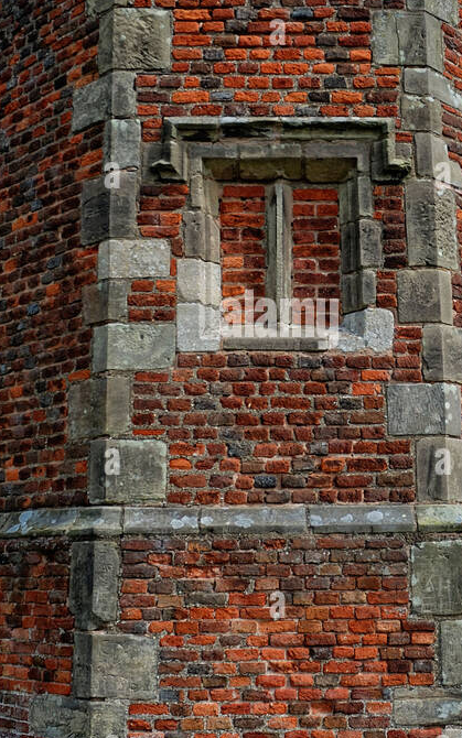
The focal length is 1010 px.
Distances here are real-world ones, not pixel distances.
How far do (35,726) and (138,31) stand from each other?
4.71m

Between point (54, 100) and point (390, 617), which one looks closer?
point (390, 617)

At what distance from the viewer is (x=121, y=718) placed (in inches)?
242

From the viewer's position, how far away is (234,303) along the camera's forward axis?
6.73 metres

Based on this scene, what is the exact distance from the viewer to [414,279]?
6545 mm

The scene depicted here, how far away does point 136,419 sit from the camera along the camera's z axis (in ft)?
21.2

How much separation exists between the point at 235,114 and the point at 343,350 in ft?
5.79

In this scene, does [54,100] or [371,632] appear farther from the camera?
[54,100]

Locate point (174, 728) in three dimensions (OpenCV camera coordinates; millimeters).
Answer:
(-338, 2178, 6101)

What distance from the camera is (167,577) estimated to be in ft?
20.5

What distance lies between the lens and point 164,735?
6.10 m

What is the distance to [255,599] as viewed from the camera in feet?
20.3

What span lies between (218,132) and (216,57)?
0.57 metres

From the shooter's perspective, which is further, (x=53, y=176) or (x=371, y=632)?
(x=53, y=176)

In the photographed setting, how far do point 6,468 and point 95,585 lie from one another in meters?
1.50

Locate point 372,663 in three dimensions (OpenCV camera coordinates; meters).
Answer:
(0.86, 1.80, 6.09)

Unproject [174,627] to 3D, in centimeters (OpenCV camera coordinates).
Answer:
(-34, 159, 621)

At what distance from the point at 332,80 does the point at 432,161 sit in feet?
2.85

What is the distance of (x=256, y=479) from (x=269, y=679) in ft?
3.99

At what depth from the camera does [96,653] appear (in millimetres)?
6203

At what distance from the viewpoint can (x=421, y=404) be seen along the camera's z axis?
638cm
